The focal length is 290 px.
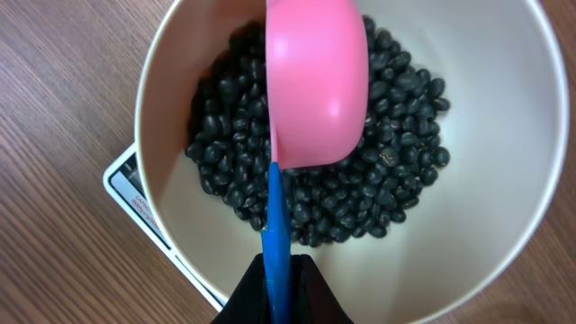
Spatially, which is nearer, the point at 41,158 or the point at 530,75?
the point at 530,75

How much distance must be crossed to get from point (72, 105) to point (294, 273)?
0.222 meters

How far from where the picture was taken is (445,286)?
130 millimetres

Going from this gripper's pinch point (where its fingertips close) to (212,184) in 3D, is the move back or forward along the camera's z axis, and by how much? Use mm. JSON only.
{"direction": "forward", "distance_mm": 59}

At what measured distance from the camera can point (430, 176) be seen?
6.59 inches

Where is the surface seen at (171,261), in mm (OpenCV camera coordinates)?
(-91, 81, 234)

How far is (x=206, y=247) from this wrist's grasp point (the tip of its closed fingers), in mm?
54

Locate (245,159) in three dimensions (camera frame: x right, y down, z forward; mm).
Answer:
(-21, -1, 157)

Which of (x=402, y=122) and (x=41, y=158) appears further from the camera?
(x=41, y=158)

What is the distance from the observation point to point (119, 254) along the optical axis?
0.767 ft

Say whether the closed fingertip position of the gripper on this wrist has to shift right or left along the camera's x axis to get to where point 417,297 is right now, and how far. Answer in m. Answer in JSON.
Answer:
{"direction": "right", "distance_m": 0.061}

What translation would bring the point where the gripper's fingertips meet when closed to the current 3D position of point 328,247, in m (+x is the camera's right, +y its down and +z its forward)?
(0.026, 0.017, 0.081)

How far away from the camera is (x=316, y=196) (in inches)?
6.48

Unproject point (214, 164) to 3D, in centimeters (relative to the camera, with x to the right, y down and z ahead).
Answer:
(-3.7, 0.2, 15.5)

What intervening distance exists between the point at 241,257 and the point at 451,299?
97 millimetres

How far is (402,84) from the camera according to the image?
15.7cm

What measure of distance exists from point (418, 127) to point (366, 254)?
0.256ft

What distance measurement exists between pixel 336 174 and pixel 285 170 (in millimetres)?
29

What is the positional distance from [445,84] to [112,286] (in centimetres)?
28.4

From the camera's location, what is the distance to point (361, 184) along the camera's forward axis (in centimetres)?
16.3

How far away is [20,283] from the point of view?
24.1 cm

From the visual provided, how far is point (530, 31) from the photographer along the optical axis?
10.9 cm

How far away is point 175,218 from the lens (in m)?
0.127

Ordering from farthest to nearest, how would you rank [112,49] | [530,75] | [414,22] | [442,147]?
[112,49]
[442,147]
[414,22]
[530,75]

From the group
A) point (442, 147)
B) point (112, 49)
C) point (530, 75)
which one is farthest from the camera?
point (112, 49)

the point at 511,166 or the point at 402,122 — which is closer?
the point at 511,166

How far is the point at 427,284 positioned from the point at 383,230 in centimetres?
4.1
